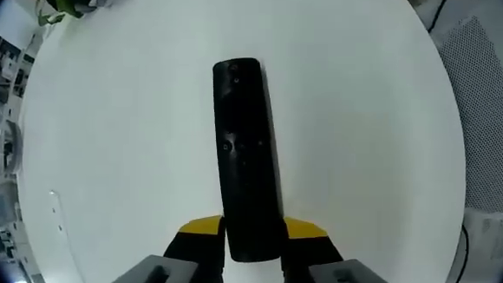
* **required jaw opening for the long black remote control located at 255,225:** 3.5 cm.
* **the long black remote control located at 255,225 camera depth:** 10.3 cm.
